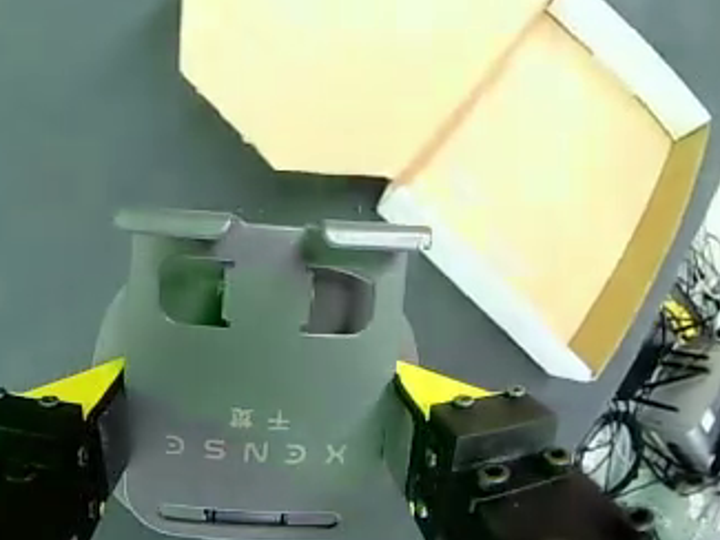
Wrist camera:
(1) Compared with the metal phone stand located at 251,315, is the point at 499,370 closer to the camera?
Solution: no
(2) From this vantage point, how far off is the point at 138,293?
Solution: about 8.8 cm
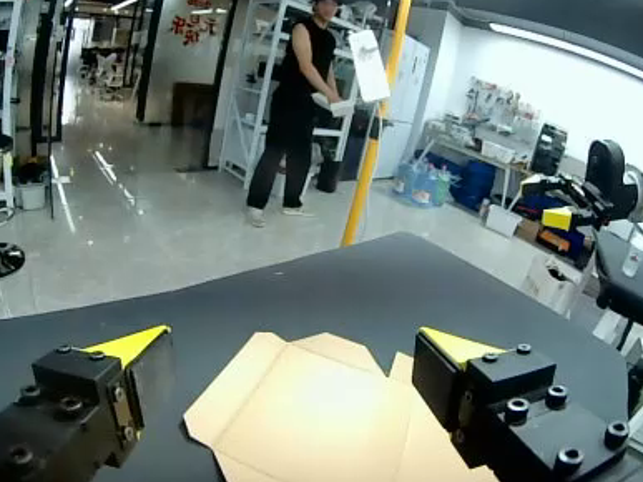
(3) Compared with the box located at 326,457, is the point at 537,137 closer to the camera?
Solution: no
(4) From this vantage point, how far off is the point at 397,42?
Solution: about 98.6 cm
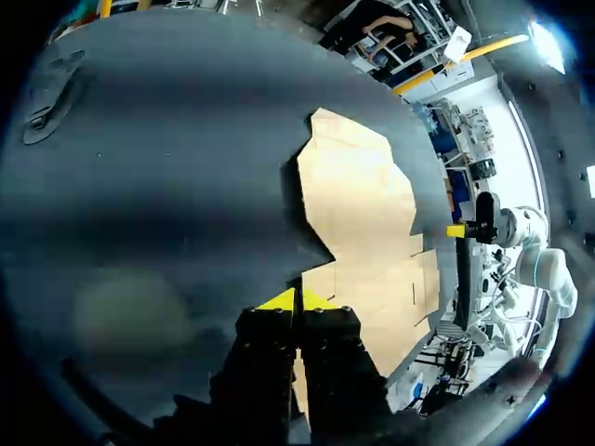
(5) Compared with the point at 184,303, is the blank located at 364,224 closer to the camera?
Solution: no
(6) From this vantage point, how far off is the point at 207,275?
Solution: about 12.3 cm
